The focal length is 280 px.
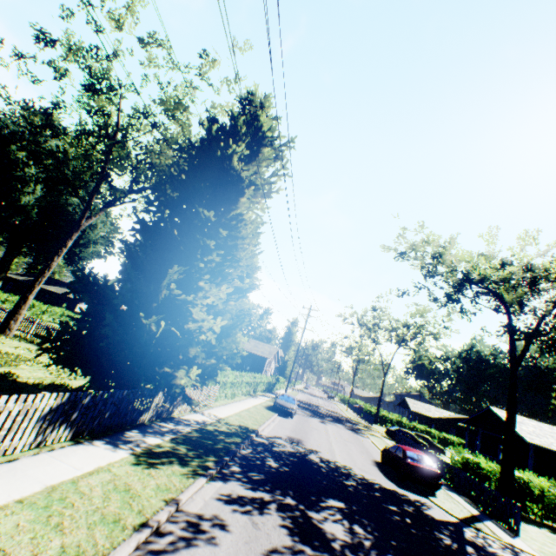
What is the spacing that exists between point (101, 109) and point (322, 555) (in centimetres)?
2449

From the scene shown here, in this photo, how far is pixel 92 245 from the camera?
38312 millimetres

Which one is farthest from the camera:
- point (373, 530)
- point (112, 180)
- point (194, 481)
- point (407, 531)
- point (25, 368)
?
point (112, 180)

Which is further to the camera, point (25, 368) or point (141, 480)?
point (25, 368)

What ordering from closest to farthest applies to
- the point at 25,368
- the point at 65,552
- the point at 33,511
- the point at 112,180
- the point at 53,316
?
1. the point at 65,552
2. the point at 33,511
3. the point at 25,368
4. the point at 112,180
5. the point at 53,316

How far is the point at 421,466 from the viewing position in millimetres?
14719

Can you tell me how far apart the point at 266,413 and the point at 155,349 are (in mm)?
14440

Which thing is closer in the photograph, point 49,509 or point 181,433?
point 49,509

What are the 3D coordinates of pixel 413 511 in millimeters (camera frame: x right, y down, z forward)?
(5422, 9302, 11086)

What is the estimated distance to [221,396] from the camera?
2011 cm

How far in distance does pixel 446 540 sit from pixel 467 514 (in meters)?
5.26

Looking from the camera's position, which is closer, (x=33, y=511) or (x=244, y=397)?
(x=33, y=511)

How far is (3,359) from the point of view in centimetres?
1250

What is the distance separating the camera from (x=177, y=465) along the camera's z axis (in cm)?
790

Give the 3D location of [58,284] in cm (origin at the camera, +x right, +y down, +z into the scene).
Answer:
(-3753, 111, 4756)

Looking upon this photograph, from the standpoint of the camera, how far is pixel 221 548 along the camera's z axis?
5355mm

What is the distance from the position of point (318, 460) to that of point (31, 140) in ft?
76.0

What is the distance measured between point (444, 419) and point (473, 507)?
166ft

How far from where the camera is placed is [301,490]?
9.40 m

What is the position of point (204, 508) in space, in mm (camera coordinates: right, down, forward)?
(-1711, 5377, 6480)

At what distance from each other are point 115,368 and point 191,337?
2.82 metres

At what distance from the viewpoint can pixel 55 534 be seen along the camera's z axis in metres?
4.26

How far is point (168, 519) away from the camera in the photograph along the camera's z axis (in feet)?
18.7
